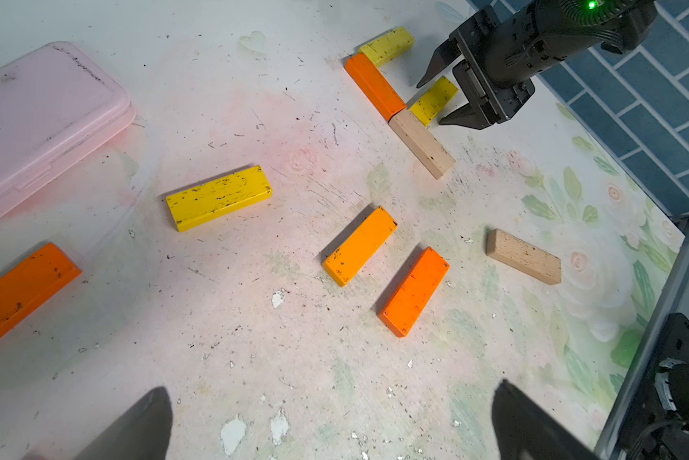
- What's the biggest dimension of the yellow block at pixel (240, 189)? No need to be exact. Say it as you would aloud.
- nine centimetres
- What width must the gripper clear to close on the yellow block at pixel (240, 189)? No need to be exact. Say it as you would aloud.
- three centimetres
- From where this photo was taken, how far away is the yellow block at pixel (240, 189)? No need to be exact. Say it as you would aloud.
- thirty centimetres
